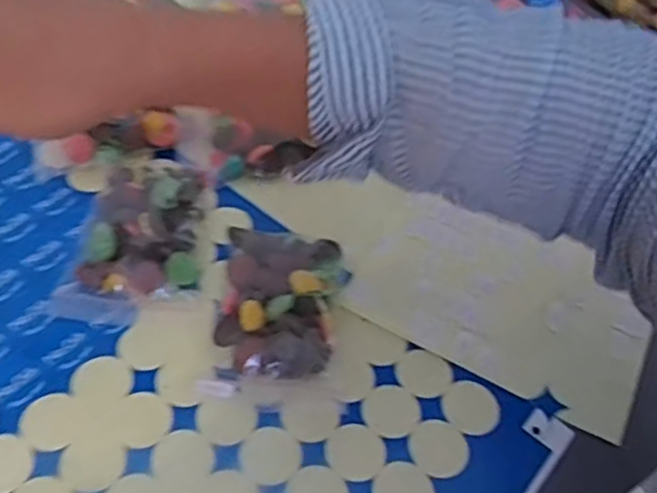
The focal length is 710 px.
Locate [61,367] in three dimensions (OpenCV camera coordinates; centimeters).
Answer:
(-13.9, 6.3, 36.3)

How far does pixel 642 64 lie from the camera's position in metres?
0.296

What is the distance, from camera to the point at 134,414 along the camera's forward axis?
352mm

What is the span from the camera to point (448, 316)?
0.406 metres

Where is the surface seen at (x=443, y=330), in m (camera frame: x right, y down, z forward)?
(0.065, 0.048, 0.401)

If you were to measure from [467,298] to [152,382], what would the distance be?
0.603 ft

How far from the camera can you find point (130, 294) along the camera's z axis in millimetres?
390

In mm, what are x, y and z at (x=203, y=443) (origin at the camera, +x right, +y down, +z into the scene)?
(-62, 97, 347)

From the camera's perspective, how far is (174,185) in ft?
1.369

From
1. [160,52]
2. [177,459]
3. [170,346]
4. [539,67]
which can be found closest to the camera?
[160,52]

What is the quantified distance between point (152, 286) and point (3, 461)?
0.378ft

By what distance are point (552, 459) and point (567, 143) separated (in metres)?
0.167

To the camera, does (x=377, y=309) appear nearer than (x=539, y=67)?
No

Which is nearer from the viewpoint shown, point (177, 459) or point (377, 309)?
point (177, 459)

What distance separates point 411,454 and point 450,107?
17.7 centimetres

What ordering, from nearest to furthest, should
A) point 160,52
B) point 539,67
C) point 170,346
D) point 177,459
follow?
point 160,52, point 539,67, point 177,459, point 170,346

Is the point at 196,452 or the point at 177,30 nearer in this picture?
the point at 177,30

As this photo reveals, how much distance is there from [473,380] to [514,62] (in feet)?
0.586

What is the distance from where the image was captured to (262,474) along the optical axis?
0.341 metres

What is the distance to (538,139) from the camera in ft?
0.964

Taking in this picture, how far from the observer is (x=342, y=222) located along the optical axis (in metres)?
0.450

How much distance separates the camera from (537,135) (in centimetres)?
29.2

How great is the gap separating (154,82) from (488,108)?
5.12 inches
